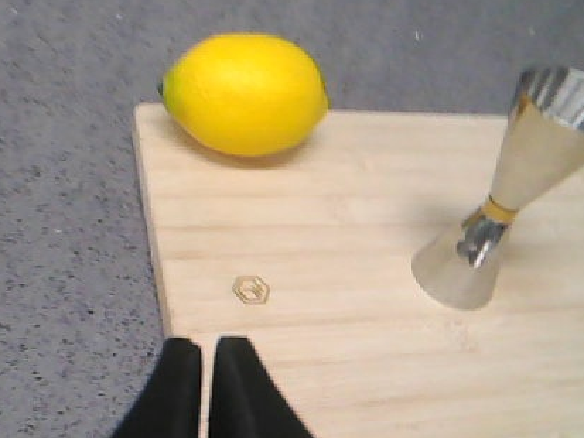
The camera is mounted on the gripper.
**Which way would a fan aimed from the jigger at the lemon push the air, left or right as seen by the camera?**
Left.

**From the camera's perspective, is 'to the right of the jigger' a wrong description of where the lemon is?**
Yes.

